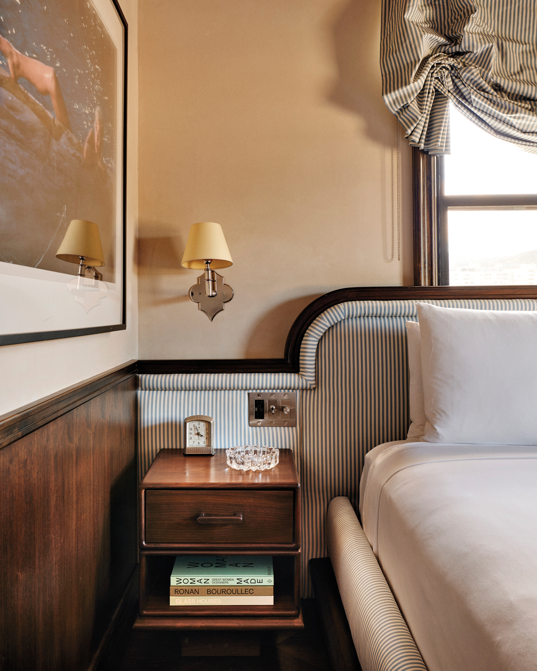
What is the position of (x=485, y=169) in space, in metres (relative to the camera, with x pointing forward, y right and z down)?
(1.87, 1.01, -0.77)

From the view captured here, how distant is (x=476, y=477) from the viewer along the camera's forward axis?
3.69ft

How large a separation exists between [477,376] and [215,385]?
1001mm

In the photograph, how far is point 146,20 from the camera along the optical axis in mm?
1764

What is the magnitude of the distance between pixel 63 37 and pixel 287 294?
114cm

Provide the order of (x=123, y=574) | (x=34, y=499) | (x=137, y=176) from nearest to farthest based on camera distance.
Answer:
(x=34, y=499)
(x=123, y=574)
(x=137, y=176)

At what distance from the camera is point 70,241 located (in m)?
1.01

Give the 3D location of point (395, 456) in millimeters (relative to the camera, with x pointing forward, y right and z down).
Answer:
(1378, 438, 417)

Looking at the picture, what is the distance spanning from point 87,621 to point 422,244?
6.03ft

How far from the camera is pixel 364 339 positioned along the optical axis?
170 centimetres

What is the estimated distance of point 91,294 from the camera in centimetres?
118

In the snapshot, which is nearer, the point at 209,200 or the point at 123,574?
the point at 123,574

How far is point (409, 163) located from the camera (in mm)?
1814

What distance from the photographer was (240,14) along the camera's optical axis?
5.80 feet

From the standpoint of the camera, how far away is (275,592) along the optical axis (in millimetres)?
1415

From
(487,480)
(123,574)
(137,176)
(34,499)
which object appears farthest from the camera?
(137,176)

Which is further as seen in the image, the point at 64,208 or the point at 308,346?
the point at 308,346

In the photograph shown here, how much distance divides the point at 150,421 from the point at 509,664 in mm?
1399

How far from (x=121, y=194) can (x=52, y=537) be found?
1145 millimetres

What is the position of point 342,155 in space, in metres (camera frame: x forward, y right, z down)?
(1.79, 0.33, -0.80)

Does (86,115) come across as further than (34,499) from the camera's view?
Yes

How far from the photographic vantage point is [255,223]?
5.82 feet

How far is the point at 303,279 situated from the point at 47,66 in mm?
1163
